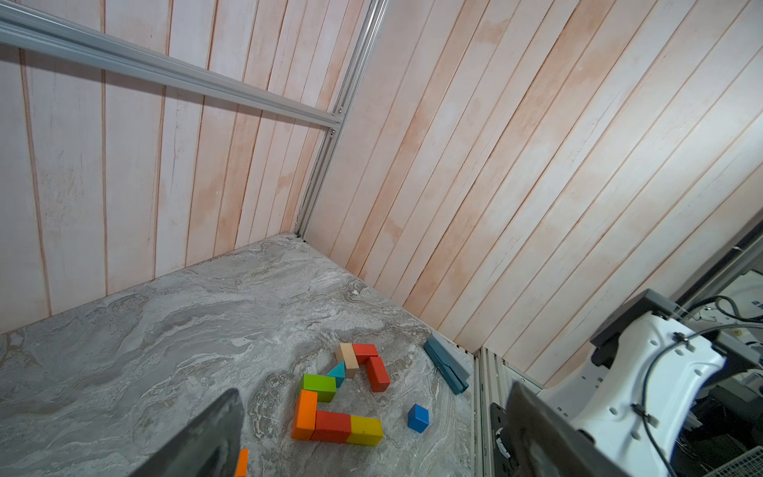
If the gripper were to line up with the green block at (316, 383), would it shift left or right?
Left
Q: Based on the wrist camera image, which vertical direction must the end effector shift to point directly at the yellow block at (366, 434)?
Down
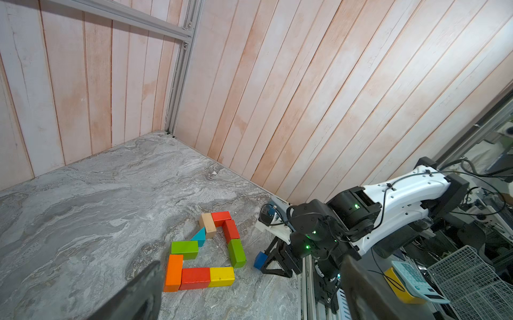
If the gripper were to line up with the green block at (237, 257), would it shift left or right?
Left
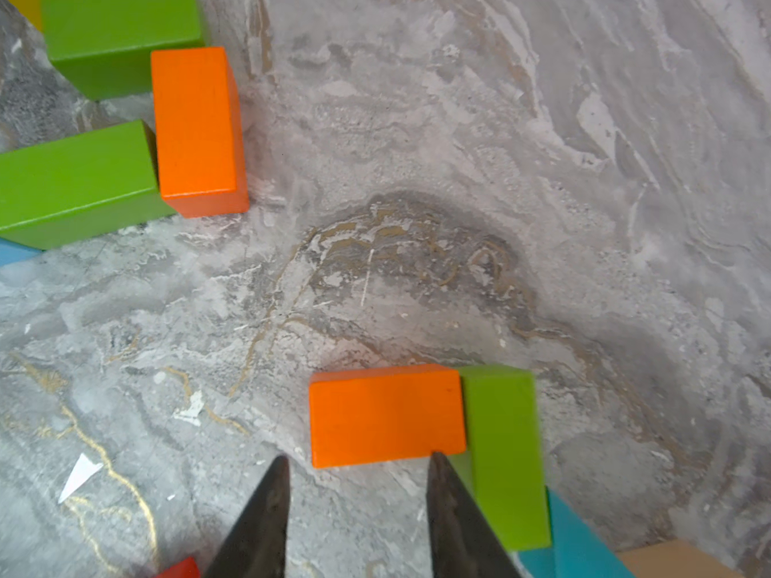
If the gripper were to line up with the green block at (66, 190), would it shift left or right?
Left
